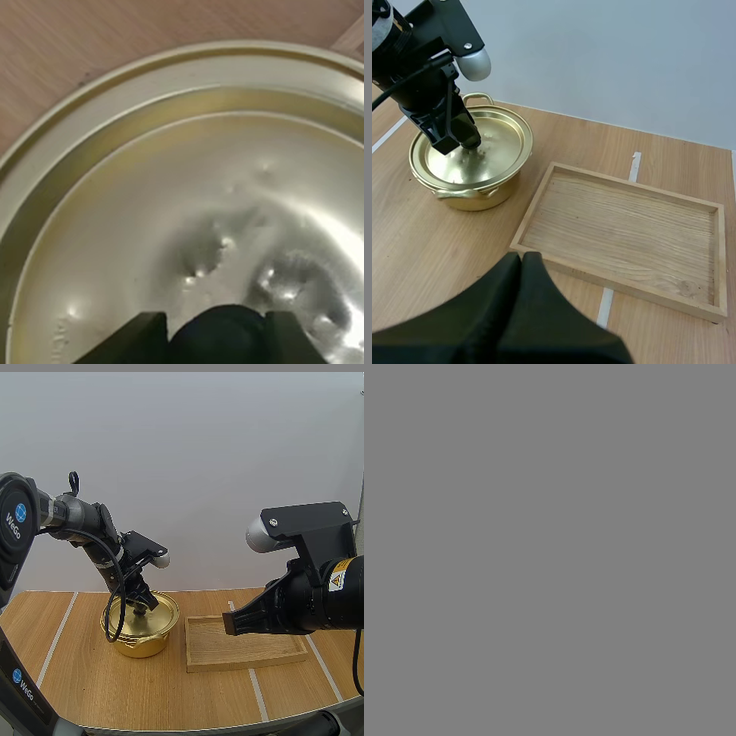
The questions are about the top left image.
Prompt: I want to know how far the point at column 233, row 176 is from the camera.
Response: That's 14.4 centimeters.

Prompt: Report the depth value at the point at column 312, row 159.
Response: About 13.8 centimeters.

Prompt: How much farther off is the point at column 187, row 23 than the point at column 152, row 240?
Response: About 9.7 centimeters further away.

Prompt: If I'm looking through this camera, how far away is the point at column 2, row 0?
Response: It's 27.2 centimeters away.

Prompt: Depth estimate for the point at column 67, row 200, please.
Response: The camera is 15.7 centimeters from the point at column 67, row 200.

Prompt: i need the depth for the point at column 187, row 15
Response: Around 24.7 centimeters.

